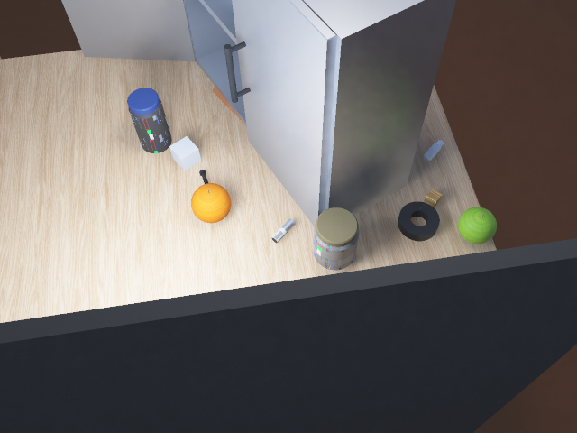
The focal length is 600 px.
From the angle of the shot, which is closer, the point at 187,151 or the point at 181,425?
the point at 181,425

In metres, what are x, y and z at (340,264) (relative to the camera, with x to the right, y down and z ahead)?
(0.088, 0.082, 1.012)

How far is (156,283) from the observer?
3.366ft

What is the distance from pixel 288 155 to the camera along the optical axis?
101.4 centimetres

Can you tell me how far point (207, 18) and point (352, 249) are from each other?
0.579 meters

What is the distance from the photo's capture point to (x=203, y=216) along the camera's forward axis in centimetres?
104.5

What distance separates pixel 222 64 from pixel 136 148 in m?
0.265

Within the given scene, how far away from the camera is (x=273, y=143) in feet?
3.451

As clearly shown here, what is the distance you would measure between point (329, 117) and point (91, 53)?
2.356ft

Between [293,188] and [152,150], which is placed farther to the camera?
[152,150]

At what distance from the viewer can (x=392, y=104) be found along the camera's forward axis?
869 millimetres

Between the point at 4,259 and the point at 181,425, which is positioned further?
the point at 4,259

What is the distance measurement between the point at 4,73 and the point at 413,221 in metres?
0.924

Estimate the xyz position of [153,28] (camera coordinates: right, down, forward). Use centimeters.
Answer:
(-27.7, -38.6, 122.5)

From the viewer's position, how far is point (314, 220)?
1060 mm

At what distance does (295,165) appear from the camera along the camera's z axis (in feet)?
3.301

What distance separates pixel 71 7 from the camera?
1.196 meters
